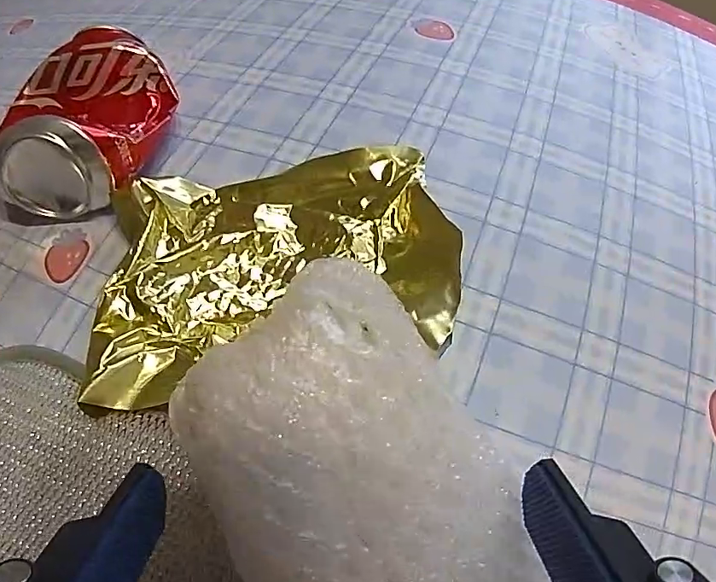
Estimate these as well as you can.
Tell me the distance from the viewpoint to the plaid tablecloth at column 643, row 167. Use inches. around 9.5 inches
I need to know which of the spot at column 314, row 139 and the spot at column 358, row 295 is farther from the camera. the spot at column 314, row 139
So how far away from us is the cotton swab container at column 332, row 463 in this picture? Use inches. I can't see the cotton swab container here.
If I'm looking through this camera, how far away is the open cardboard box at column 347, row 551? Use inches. I don't see any open cardboard box in this image.
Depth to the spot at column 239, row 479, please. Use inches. around 3.8 inches
